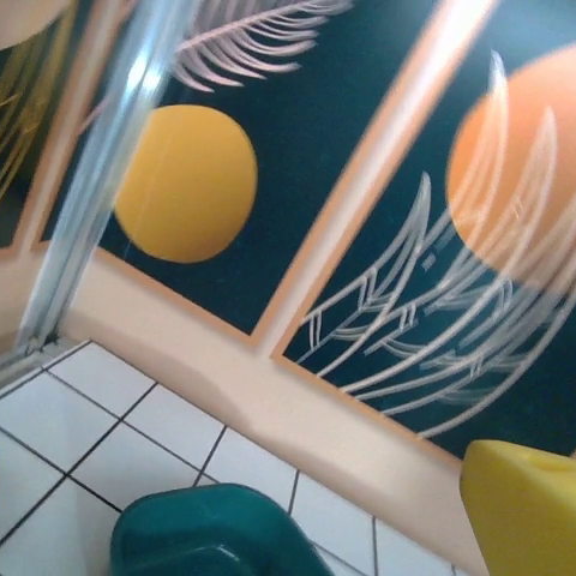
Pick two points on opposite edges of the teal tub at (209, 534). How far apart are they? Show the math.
Actual size ≈ 14.3 cm
Edge pixels: (113, 529), (300, 529)
Apparent size = 300 − 113 = 187 px
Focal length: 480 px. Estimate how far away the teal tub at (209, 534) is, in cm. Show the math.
Depth = focal length × actual size / apparent size = 480 × 14.3 / 187 = 36.7 cm
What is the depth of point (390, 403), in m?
0.525
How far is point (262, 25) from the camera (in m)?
0.473
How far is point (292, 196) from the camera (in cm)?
50.5
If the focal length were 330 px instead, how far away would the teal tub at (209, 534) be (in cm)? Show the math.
Depth = focal length × actual size / apparent size = 330 × 14.3 / 187 = 25.2 cm
